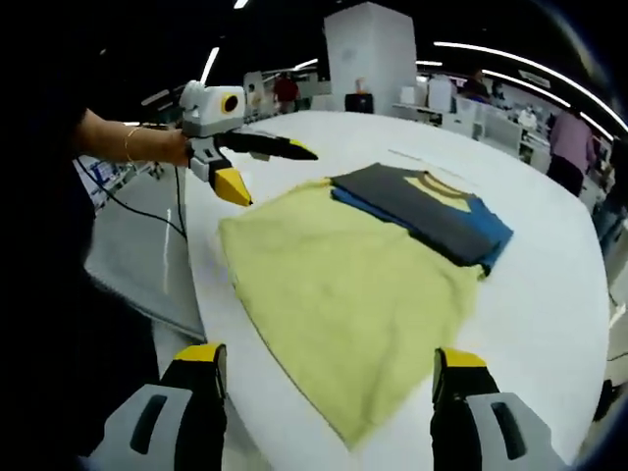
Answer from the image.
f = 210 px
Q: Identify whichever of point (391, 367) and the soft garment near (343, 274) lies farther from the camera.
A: The soft garment near (343, 274) is farther.
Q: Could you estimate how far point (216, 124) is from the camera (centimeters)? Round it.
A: About 19 centimeters.
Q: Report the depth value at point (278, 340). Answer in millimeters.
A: About 186 millimeters from the camera.
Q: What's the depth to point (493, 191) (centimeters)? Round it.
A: 35 centimeters from the camera.
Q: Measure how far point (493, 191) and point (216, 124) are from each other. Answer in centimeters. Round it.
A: Approximately 55 centimeters.
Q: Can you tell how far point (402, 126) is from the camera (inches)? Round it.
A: That's 33 inches.
